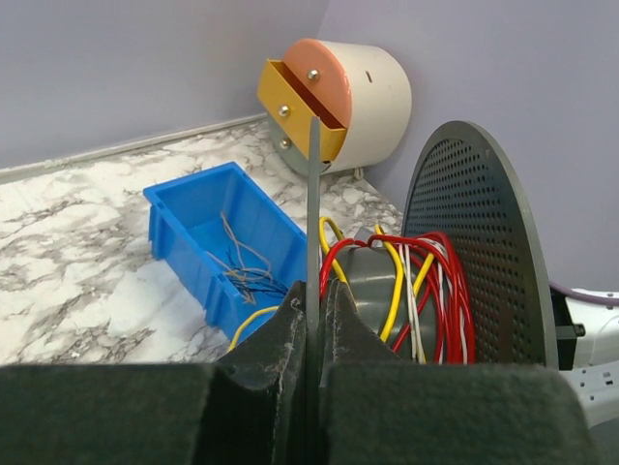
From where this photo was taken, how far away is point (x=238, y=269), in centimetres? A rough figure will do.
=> 66 centimetres.
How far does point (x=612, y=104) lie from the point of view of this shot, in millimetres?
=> 599 millimetres.
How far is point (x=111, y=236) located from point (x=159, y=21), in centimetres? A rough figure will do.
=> 34 centimetres.
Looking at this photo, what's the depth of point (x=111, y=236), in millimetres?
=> 645 millimetres.
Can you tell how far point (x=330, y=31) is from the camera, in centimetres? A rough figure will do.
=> 92 centimetres.
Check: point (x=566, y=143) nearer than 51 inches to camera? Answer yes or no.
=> Yes.
